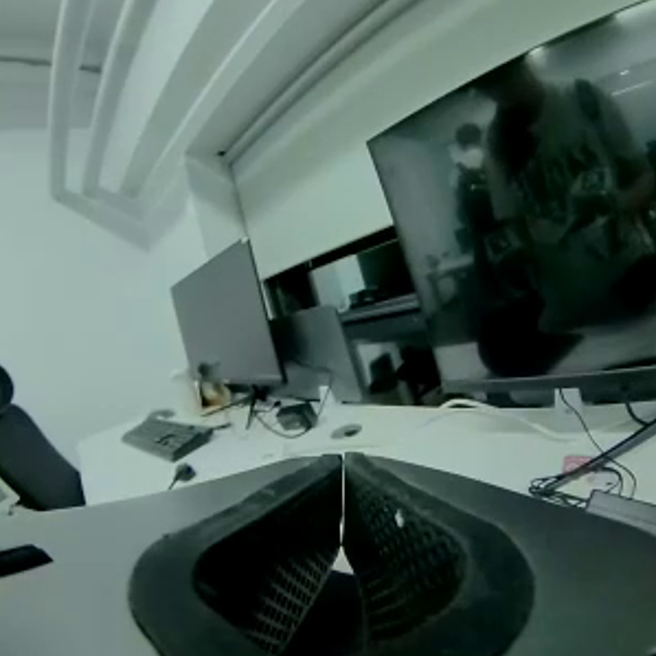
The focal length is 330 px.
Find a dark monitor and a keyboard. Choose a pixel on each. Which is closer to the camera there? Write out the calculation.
Dark monitor: pixel (222, 317), depth ≈ 87.1 cm
Keyboard: pixel (167, 439), depth ≈ 75.8 cm
Compare the depths: 75.8 < 87.1
Closer: keyboard
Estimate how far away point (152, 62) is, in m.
0.907
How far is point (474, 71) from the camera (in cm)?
64.4
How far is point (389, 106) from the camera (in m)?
0.809
